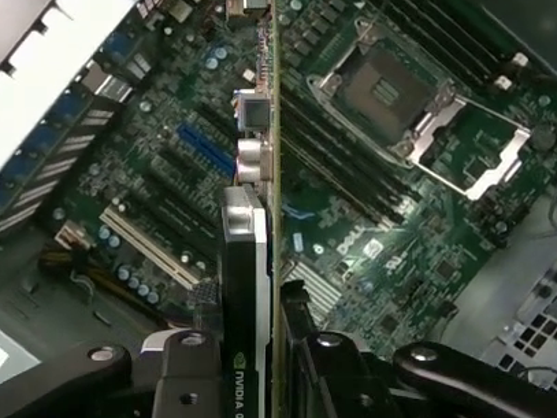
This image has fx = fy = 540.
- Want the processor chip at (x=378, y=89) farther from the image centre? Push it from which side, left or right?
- Left.
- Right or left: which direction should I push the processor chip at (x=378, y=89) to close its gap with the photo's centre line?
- Left.
